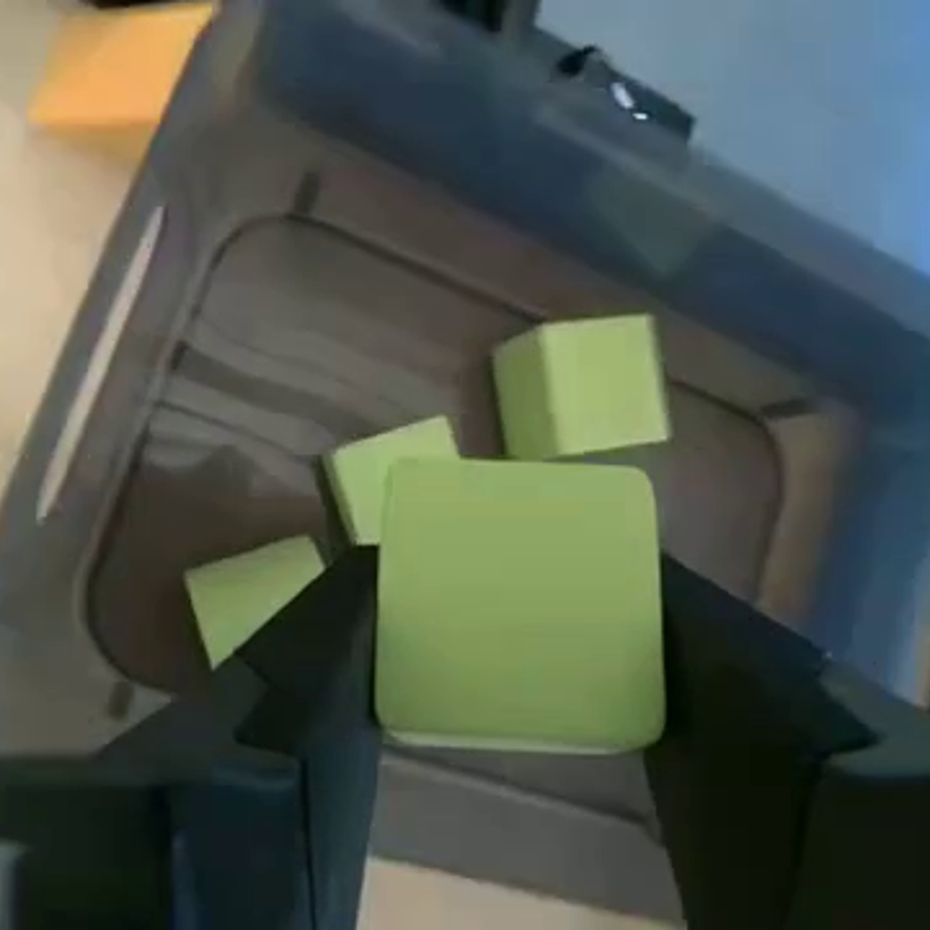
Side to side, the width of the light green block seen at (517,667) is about 0.029 m.
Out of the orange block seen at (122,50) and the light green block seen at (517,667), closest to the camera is the light green block.
